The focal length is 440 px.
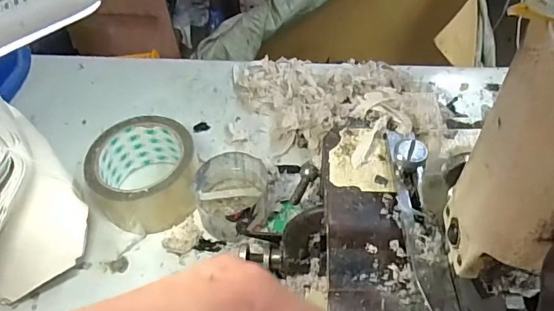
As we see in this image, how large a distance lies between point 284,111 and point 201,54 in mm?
415

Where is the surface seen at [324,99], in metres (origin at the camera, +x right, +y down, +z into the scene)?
(0.053, -0.063, 0.498)

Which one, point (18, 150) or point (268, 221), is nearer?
point (18, 150)

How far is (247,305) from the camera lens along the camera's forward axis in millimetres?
156

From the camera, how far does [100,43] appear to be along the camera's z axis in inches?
61.93

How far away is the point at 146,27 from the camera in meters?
1.61

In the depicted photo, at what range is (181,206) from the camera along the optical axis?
0.43m

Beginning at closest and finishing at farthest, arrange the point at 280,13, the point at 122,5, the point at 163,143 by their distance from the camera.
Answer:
the point at 163,143 → the point at 280,13 → the point at 122,5

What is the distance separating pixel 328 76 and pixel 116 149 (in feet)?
0.80

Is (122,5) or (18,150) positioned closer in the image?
(18,150)

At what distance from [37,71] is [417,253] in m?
0.53

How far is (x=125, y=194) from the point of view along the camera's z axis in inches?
15.05

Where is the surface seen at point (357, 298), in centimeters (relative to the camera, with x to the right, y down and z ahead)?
(4.3, 7.7, 23.8)

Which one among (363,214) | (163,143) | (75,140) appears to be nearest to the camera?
(363,214)

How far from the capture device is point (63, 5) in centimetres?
15.6

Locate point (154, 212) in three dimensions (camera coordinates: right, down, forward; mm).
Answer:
(-116, 54, 420)

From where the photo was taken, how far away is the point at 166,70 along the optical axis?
57.1 cm

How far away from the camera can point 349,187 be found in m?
0.28

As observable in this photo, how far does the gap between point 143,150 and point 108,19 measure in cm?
125.8

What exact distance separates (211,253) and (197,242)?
0.02 metres

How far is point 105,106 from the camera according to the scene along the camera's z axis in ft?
1.80

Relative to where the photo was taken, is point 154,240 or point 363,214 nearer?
point 363,214

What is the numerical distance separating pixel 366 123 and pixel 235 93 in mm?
258
